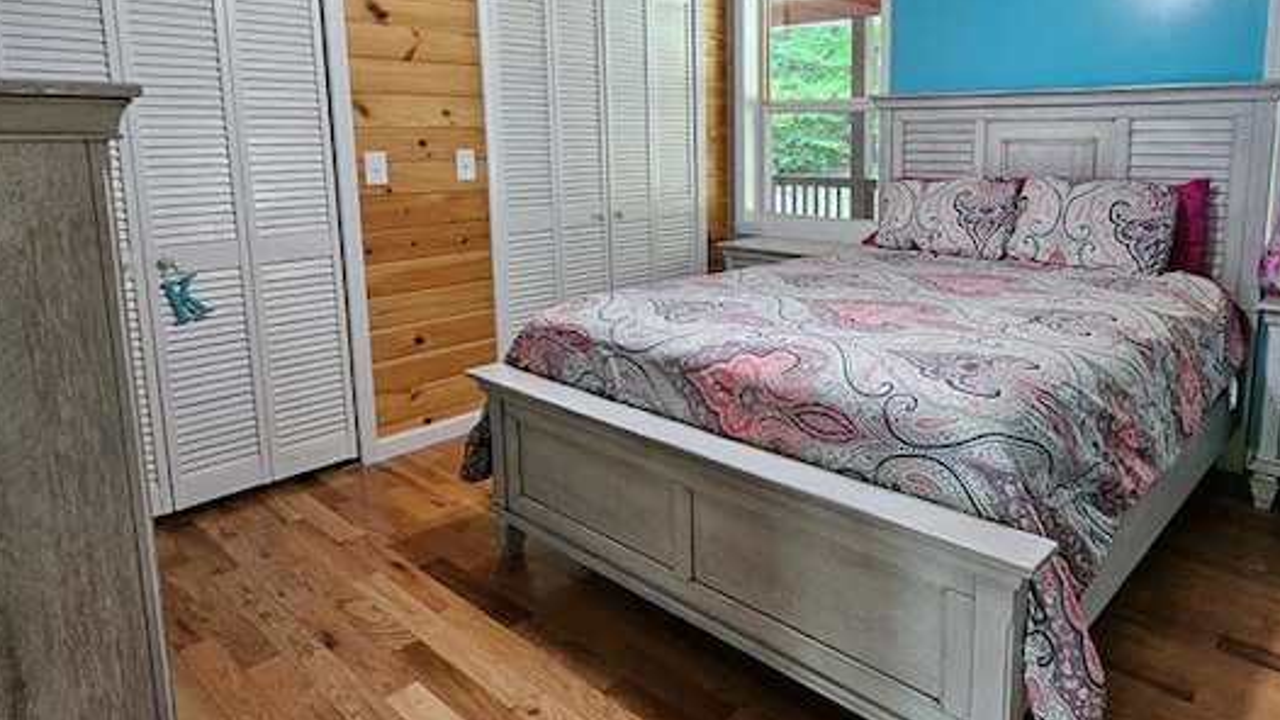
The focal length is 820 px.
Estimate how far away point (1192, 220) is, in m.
3.018
